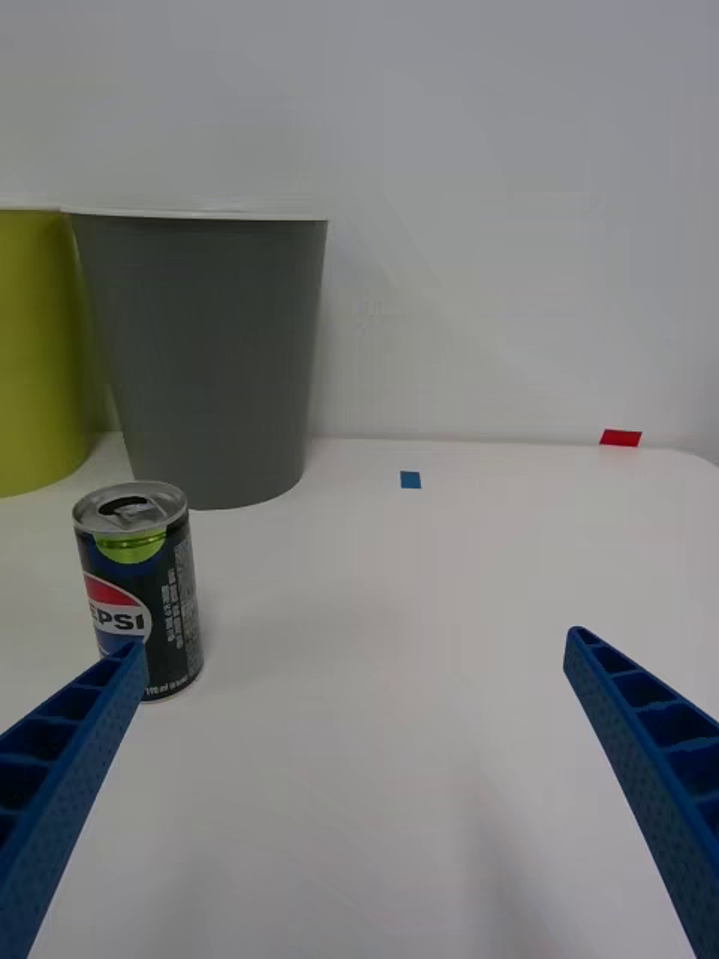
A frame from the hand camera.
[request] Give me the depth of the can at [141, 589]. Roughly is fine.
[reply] It's about 0.27 m away.
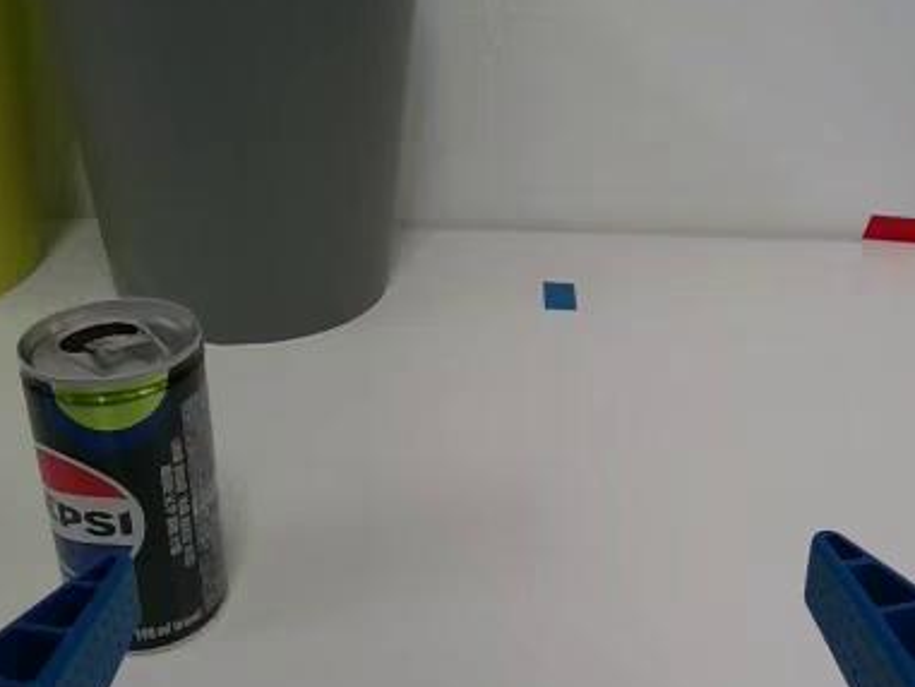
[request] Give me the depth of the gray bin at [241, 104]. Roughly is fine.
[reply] It's about 0.43 m away.
